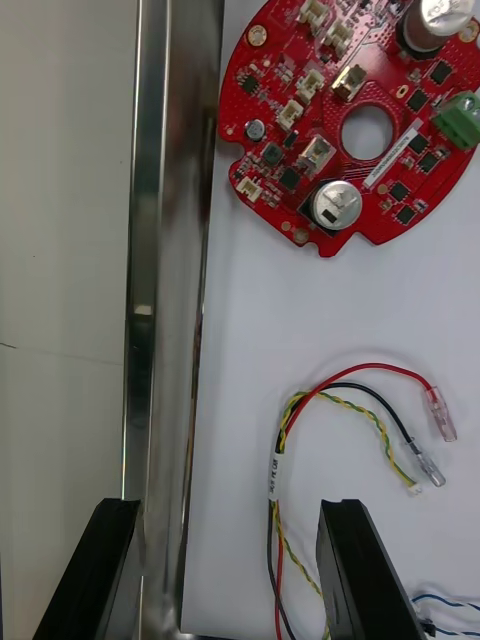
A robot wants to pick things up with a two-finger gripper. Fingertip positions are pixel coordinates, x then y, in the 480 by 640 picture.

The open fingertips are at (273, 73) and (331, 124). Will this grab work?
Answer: Yes

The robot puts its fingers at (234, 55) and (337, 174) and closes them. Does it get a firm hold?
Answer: No

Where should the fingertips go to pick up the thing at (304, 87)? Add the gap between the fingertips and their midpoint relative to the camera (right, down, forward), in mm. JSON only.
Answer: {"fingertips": [[267, 74], [332, 132]], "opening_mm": 29, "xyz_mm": [24, -74, 134]}

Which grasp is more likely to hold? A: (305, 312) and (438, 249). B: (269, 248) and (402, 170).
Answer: B

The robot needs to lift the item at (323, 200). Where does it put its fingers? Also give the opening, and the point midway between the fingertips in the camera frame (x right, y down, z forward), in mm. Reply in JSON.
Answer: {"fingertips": [[327, 256], [334, 148]], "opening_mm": 37, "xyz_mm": [36, -41, 141]}

